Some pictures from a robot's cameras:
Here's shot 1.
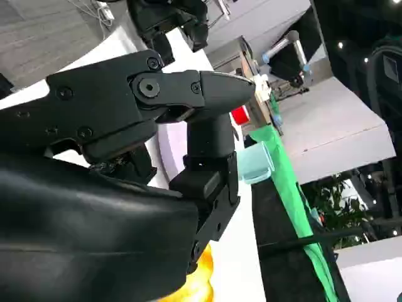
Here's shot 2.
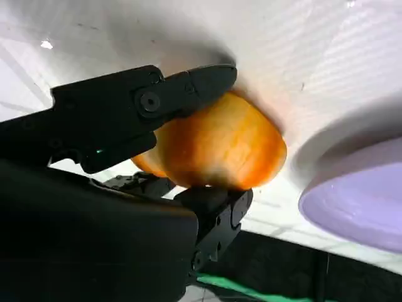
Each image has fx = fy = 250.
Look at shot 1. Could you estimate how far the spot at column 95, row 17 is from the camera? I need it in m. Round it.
Somewhere near 1.5 m.
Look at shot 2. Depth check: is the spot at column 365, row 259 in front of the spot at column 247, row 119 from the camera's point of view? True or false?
False.
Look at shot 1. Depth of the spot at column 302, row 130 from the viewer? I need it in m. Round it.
2.6 m or so.
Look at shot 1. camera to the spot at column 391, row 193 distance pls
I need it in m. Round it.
4.3 m.
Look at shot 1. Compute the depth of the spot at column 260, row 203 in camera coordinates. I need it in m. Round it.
Its depth is about 0.9 m.
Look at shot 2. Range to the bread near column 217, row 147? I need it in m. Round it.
Looks like 0.1 m.
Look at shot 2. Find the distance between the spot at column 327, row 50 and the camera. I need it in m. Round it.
It's roughly 0.1 m from the lens.
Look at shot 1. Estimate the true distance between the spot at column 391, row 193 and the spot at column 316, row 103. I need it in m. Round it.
The distance is about 2.9 m.
